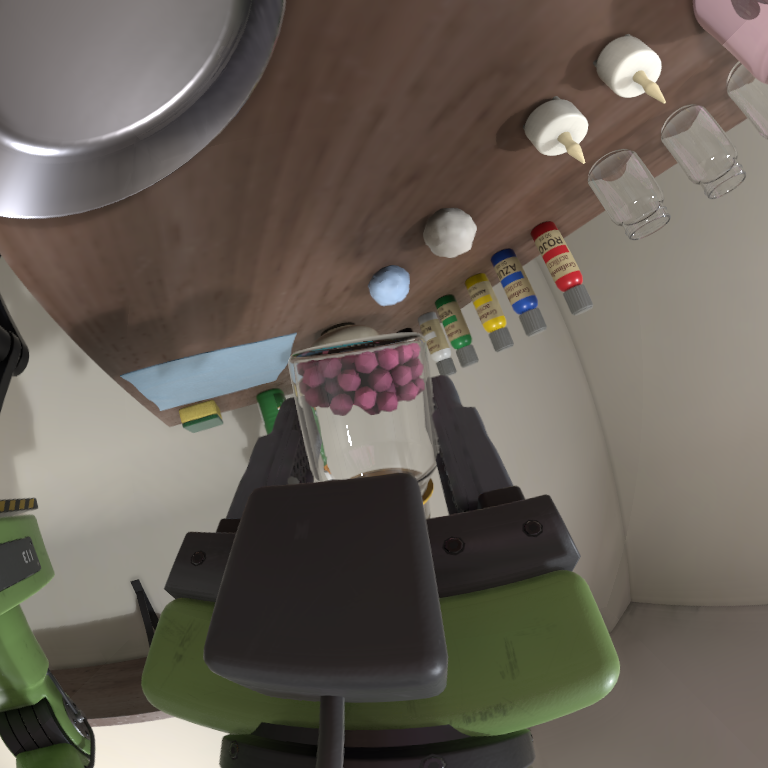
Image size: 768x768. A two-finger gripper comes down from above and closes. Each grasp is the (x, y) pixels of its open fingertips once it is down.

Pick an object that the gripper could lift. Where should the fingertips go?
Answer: [[517, 152], [591, 99]]

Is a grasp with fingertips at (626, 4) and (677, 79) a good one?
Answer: No

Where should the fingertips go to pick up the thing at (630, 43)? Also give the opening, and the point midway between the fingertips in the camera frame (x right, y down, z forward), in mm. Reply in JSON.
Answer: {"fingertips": [[595, 97], [658, 33]], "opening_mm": 58, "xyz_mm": [120, -157, 73]}

